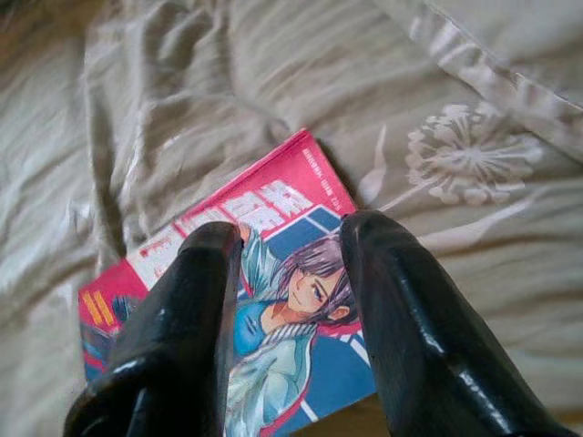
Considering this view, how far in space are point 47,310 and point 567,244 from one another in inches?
13.45

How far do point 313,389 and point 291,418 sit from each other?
17mm

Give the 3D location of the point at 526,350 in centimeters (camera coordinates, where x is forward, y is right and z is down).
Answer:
(14.5, 9.6, 5.5)

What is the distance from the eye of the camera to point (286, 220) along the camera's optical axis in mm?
209

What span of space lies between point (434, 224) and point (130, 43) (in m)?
0.327

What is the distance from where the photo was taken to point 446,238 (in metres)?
0.173

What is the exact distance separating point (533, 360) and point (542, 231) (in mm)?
53

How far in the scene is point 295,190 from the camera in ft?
0.696

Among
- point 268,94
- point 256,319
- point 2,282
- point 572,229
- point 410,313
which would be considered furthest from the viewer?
point 2,282

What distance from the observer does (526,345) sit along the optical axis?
14.6 centimetres

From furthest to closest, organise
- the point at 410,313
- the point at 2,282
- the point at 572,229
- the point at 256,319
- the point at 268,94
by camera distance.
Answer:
the point at 2,282 → the point at 268,94 → the point at 256,319 → the point at 572,229 → the point at 410,313

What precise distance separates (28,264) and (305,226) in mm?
263

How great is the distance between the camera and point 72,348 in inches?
10.33

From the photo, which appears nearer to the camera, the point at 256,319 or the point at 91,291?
the point at 256,319

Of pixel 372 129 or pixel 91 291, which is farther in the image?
pixel 91 291

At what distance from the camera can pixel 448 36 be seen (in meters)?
0.181

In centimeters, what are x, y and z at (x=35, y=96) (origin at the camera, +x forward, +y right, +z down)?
(40.8, -28.5, -13.4)

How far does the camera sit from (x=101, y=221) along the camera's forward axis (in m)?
0.290

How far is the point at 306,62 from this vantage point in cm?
25.2

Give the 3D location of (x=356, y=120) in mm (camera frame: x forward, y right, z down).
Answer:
(217, 40, -56)

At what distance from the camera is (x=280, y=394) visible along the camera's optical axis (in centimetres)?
17.7

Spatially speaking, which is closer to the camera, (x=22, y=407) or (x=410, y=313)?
(x=410, y=313)
